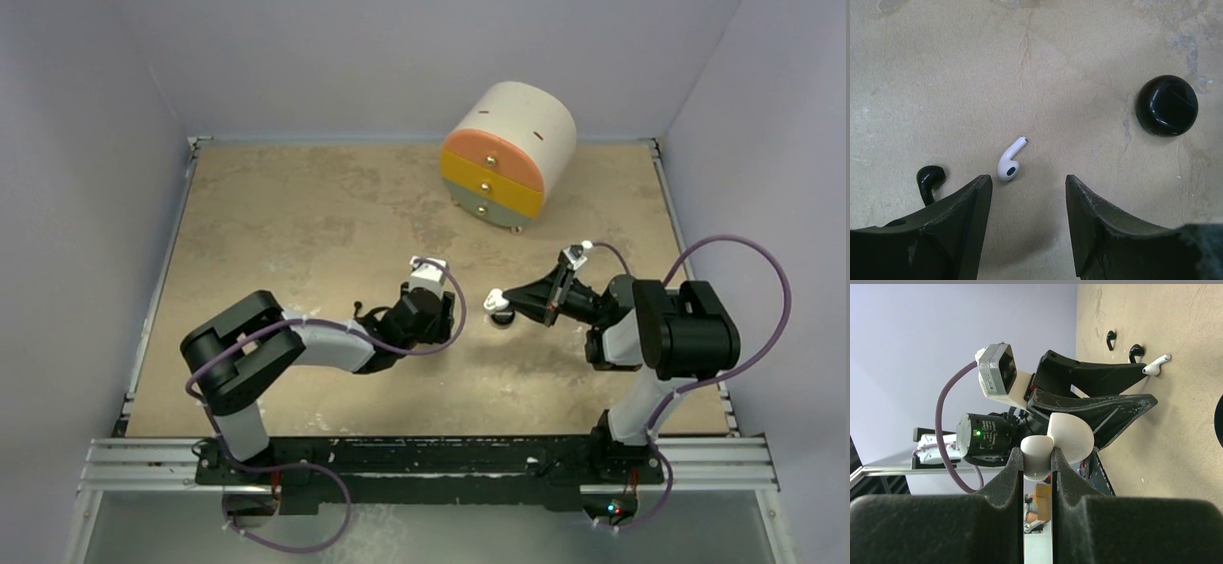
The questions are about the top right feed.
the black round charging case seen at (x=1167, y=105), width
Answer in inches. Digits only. 1.9
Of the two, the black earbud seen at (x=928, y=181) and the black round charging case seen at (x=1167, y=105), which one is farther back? black round charging case
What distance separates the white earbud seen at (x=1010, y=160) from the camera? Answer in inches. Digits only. 5.9
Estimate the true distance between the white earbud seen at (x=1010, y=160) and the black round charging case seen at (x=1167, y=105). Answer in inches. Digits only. 4.9
